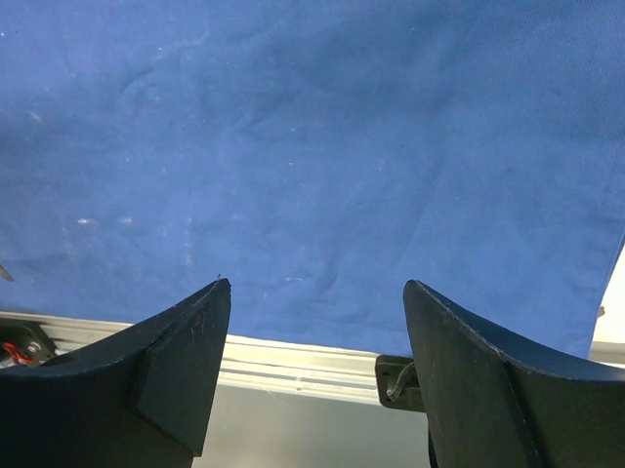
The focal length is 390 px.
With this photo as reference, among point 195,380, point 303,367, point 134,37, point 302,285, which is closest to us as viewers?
point 195,380

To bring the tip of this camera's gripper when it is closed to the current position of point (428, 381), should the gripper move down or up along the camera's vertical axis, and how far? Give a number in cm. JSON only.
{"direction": "down", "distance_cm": 2.5}

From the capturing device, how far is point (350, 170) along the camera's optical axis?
0.232 m

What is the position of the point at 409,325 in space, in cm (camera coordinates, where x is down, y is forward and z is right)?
(3.1, 13.9, 3.2)

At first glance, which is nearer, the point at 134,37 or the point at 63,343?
the point at 134,37

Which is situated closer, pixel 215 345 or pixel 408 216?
pixel 215 345

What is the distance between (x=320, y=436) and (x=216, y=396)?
0.133 meters

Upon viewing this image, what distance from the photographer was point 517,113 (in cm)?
19.0

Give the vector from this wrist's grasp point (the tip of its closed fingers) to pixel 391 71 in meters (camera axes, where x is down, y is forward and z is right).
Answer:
(-0.102, 0.041, 0.037)

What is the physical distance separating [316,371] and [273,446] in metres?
0.194

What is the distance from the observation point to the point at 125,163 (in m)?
0.270

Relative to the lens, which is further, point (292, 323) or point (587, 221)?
point (292, 323)

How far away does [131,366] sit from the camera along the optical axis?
0.235 ft

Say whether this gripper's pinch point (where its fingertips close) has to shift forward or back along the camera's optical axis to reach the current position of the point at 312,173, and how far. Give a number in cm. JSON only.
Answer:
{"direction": "forward", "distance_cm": 9.0}

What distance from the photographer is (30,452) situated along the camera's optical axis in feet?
0.170

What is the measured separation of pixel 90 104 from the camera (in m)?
0.242

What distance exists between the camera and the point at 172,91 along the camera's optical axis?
8.75 inches

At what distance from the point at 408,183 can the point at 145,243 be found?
220 millimetres

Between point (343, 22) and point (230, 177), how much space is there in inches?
4.72

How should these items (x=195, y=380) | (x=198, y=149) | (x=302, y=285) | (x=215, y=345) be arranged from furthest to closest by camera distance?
(x=302, y=285), (x=198, y=149), (x=215, y=345), (x=195, y=380)

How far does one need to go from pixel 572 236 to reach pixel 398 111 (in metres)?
0.125

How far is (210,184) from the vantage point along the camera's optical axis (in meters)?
0.264

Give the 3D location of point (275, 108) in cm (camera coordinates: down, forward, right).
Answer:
(-7.4, 21.7, -2.5)

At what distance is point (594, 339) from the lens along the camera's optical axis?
0.890ft

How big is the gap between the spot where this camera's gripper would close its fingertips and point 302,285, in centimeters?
15.4

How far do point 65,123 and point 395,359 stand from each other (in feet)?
1.010

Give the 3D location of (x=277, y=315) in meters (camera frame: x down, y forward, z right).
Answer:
(0.065, 0.333, -0.037)
